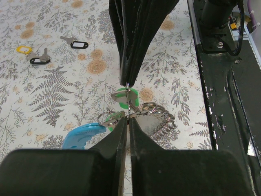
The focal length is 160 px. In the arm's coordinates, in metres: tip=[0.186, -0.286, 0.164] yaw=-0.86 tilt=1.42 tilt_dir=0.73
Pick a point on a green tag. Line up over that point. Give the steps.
Green tag: pixel (135, 98)
Where the gripper would land: (137, 154)
Error right in the picture: about 0.008 m
Error up in the picture: about 0.018 m
Picture right, in the arm's axes = (cos(yaw), sin(yaw)) = (cos(-0.86), sin(-0.86)) = (0.652, -0.758)
Picture up, in the arm's axes = (-sin(yaw), cos(yaw)) = (0.758, 0.652)
Move = error right * picture right + error up * picture up = 0.008 * (0.652, -0.758) + 0.018 * (0.758, 0.652) = (0.019, 0.006) m
New position = tip + move = (0.186, -0.286) + (0.019, 0.006) = (0.205, -0.280) m
Distance to move = sqrt(0.019^2 + 0.006^2) = 0.01992 m
Lined up before the move (within 0.02 m)? 0.01992 < 0.02, so yes
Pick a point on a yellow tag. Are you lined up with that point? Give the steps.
Yellow tag: pixel (23, 49)
Where the gripper would land: (137, 154)
Error right in the picture: about -0.303 m
Error up in the picture: about 0.273 m
Picture right, in the arm's axes = (cos(yaw), sin(yaw)) = (cos(-0.86), sin(-0.86)) = (0.652, -0.758)
Picture up, in the arm's axes = (-sin(yaw), cos(yaw)) = (0.758, 0.652)
Move = error right * picture right + error up * picture up = -0.303 * (0.652, -0.758) + 0.273 * (0.758, 0.652) = (0.009, 0.408) m
New position = tip + move = (0.186, -0.286) + (0.009, 0.408) = (0.195, 0.122) m
Distance to move = sqrt(0.009^2 + 0.408^2) = 0.408 m
Lined up (within 0.02 m)? 0.408 >= 0.02, so no
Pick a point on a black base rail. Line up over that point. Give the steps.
Black base rail: pixel (228, 102)
Where the gripper would land: (137, 154)
Error right in the picture: about 0.178 m
Error up in the picture: about 0.092 m
Picture right, in the arm's axes = (cos(yaw), sin(yaw)) = (cos(-0.86), sin(-0.86)) = (0.652, -0.758)
Picture up, in the arm's axes = (-sin(yaw), cos(yaw)) = (0.758, 0.652)
Move = error right * picture right + error up * picture up = 0.178 * (0.652, -0.758) + 0.092 * (0.758, 0.652) = (0.186, -0.075) m
New position = tip + move = (0.186, -0.286) + (0.186, -0.075) = (0.372, -0.361) m
Distance to move = sqrt(0.186^2 + (-0.075)^2) = 0.201 m
Lined up before the move (within 0.02 m)? 0.201 >= 0.02, so no
